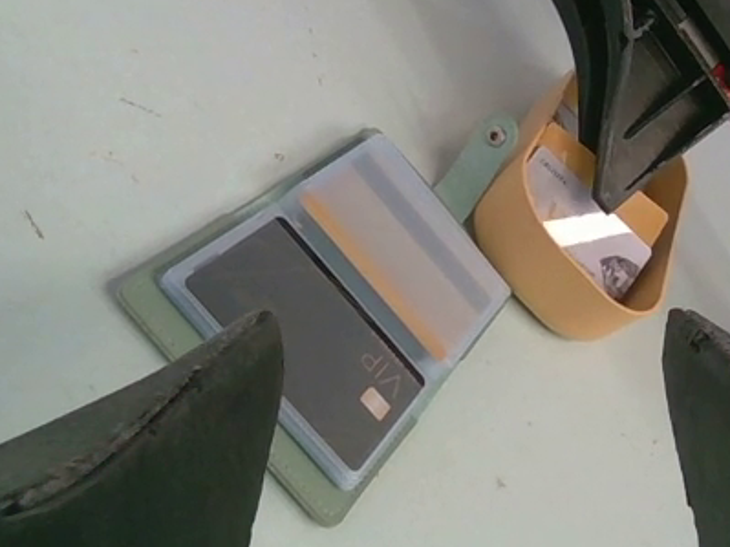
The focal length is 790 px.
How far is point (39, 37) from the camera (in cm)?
27.6
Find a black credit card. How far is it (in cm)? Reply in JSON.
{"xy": [348, 383], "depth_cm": 27.9}
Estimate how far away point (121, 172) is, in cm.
27.2
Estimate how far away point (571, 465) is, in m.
0.353
